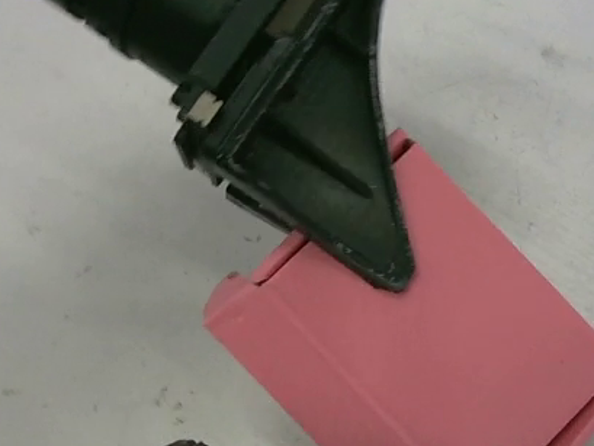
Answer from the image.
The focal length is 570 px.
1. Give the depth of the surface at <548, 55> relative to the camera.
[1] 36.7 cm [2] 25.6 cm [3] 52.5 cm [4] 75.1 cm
1
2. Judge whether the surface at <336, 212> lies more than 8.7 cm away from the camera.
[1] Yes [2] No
1
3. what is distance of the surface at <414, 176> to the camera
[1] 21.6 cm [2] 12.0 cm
1
